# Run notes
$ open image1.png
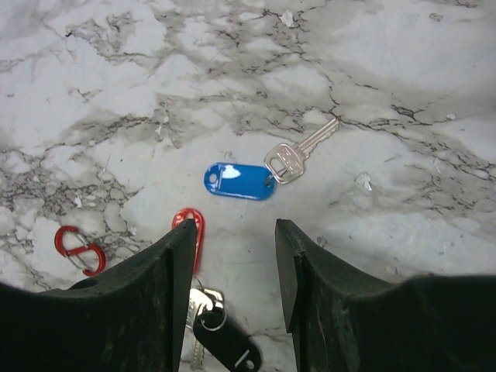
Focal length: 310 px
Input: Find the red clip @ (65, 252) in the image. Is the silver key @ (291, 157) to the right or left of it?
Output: right
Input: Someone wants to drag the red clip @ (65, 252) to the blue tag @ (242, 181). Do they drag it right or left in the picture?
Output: right
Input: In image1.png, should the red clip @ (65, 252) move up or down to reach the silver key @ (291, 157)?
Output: up
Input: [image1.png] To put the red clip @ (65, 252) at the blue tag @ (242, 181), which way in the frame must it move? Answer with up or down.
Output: up
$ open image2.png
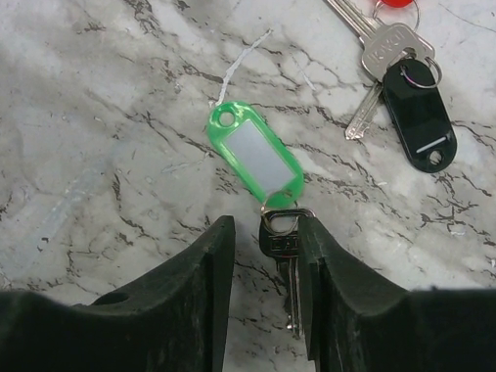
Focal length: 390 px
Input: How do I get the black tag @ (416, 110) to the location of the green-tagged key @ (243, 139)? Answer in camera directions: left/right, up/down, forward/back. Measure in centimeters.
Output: 7.0 cm left, 1.3 cm down, 0.4 cm back
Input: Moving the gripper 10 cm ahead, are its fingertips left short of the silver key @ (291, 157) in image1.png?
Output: no
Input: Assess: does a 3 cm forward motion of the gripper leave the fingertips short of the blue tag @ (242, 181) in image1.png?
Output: yes
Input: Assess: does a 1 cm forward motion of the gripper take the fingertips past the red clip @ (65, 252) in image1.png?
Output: no
